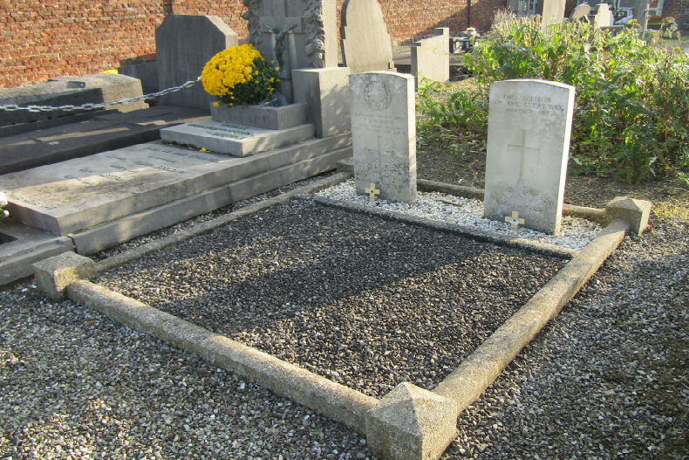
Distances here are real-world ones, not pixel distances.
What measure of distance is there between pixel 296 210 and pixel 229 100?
7.57ft

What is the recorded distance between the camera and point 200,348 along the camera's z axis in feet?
10.9

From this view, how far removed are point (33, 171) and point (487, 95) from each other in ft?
17.4

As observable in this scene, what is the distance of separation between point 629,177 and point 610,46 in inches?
71.0

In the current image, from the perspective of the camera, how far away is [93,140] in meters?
6.81

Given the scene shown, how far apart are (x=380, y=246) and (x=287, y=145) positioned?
2550 millimetres

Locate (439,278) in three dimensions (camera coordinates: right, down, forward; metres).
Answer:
(0.67, 0.34, 4.01)

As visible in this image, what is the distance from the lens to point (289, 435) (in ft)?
8.96

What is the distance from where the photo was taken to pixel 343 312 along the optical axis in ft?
12.1

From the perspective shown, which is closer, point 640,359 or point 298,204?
point 640,359

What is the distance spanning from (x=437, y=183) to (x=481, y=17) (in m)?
18.8

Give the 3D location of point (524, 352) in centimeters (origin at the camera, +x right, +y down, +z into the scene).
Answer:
(103, 70, 323)

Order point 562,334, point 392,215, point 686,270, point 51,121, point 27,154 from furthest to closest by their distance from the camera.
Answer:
point 51,121 > point 27,154 > point 392,215 > point 686,270 > point 562,334

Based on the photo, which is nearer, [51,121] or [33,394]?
[33,394]

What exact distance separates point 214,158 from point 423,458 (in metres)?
4.55

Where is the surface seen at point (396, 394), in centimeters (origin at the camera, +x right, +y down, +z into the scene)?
(23, 74, 257)

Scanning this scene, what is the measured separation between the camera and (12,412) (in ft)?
9.96

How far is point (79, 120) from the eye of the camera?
8033mm

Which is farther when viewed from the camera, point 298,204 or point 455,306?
point 298,204

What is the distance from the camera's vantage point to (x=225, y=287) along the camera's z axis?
4084 millimetres

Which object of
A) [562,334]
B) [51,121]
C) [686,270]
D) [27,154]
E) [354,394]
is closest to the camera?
[354,394]

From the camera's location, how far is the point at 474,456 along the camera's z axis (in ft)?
8.36

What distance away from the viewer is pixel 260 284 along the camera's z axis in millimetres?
4105
